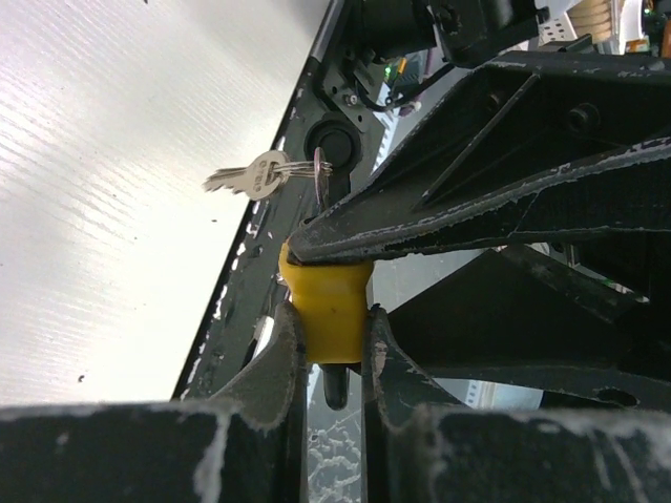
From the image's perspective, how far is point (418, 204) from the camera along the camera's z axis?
0.114 metres

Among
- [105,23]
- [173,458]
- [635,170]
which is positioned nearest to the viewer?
[173,458]

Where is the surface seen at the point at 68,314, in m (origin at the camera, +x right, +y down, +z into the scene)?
(-0.144, 0.034, 0.245)

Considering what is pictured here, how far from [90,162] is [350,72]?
0.236 metres

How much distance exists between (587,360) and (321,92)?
1.037 ft

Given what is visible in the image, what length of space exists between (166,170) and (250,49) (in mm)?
112

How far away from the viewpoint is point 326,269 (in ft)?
0.416

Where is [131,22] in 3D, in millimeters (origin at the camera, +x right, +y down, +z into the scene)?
(-117, -131, 261)

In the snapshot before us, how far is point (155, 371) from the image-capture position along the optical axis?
11.24 inches

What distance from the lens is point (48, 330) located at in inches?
9.37

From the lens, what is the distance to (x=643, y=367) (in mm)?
109

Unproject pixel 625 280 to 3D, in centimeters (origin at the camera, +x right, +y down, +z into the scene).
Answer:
(8.2, 0.8, 12.5)

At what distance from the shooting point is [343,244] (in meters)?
0.120

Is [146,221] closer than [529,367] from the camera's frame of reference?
No

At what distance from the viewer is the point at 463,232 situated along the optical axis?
0.106 meters

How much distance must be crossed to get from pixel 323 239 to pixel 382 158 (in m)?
0.347

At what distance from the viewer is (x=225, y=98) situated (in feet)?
1.024

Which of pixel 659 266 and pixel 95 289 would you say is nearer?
pixel 659 266

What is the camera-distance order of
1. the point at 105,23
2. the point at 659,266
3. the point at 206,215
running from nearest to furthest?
the point at 659,266 < the point at 105,23 < the point at 206,215

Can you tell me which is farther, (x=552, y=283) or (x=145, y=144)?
(x=145, y=144)

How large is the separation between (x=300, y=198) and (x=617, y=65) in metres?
0.289

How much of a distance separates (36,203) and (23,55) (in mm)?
72

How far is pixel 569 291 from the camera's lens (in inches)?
5.14
